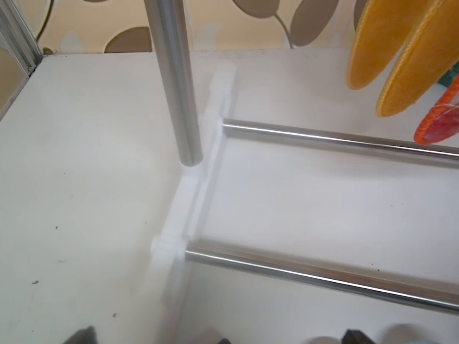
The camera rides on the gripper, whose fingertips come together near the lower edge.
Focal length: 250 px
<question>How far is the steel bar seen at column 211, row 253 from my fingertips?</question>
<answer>around 144 millimetres</answer>
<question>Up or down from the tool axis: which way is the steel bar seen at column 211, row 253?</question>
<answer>down</answer>
